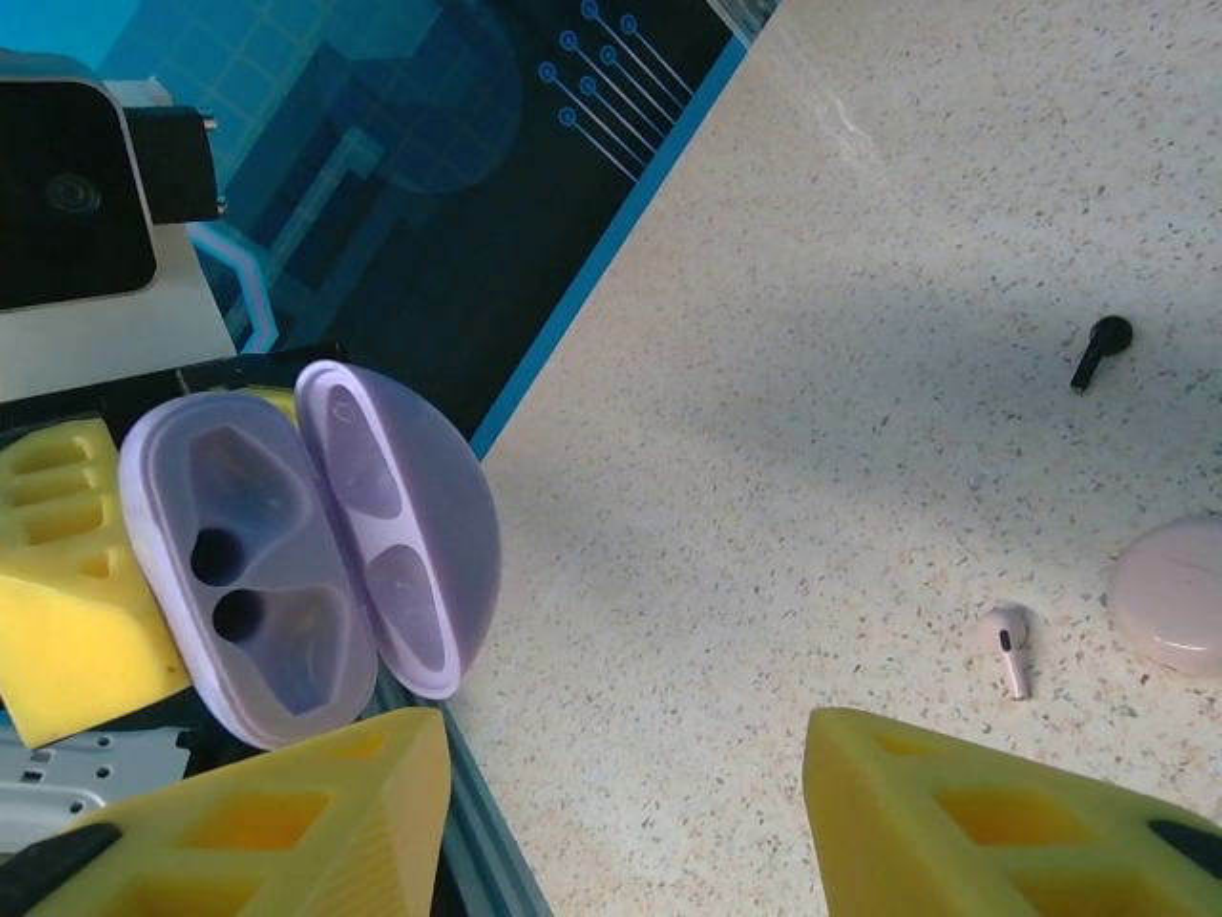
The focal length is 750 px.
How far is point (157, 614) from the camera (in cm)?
10.2
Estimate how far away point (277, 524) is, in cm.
9.9
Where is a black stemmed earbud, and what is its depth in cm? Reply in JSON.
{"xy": [1114, 333], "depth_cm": 29.5}
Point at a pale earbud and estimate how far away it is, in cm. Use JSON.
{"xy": [1003, 629], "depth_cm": 26.7}
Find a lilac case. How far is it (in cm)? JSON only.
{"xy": [325, 549], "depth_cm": 10.2}
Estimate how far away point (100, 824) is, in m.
0.06
